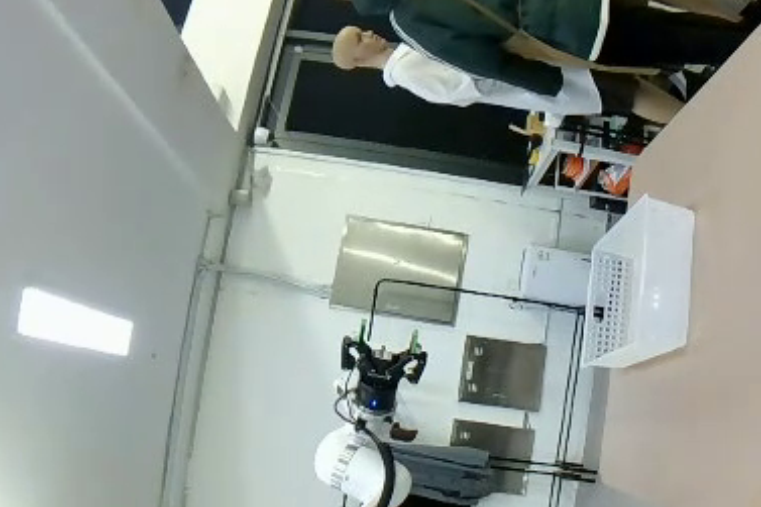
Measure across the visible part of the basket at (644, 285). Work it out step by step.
Physical size ≈ 24.4 cm
Opposite edges: (633, 364), (647, 197)
Apparent size = √((647 − 633)² + (364 − 197)²) = 168 px
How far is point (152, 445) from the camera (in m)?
3.454
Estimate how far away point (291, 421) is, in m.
4.065
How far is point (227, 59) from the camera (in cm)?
403.4
